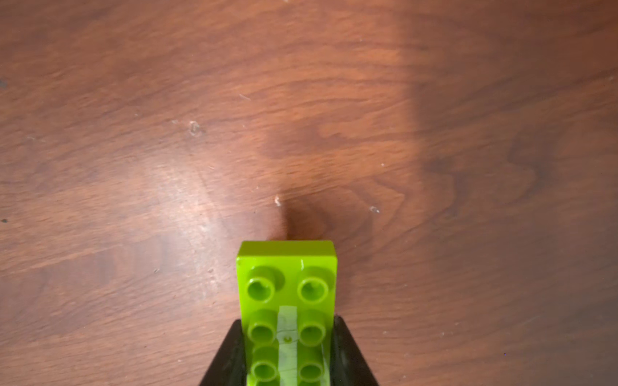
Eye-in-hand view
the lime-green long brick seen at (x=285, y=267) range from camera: 0.077 m
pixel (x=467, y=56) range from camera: 0.097 m
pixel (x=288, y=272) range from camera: 0.077 m
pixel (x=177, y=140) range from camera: 0.096 m
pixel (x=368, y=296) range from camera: 0.124 m
